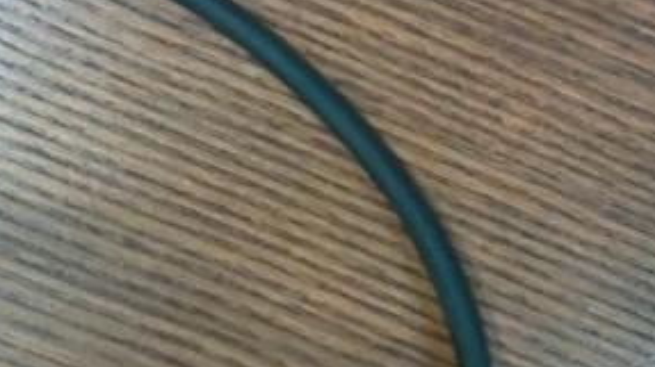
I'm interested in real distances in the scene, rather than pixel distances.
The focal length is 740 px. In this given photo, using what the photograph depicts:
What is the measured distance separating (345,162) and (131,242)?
29 millimetres

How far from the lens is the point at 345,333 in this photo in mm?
95

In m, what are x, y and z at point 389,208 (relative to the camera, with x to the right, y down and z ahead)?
(0.008, 0.003, 0.095)

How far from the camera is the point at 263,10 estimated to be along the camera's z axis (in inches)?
3.69

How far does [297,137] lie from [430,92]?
0.057 ft

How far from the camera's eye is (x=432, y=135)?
9.6cm

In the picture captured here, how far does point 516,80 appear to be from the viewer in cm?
9.6

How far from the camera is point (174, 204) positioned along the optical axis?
0.306 ft

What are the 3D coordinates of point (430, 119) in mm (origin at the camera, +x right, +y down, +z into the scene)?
(13, -8, 96)

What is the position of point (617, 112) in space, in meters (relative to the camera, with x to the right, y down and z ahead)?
(0.036, -0.009, 0.097)

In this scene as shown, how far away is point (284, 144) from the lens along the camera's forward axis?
0.309 ft

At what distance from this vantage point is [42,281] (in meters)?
0.092

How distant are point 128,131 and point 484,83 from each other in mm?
45

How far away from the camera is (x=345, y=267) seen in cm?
9.5

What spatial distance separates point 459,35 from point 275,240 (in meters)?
0.034

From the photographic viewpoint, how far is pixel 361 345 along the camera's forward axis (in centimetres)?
9.5

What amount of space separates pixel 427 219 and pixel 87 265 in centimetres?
4.4
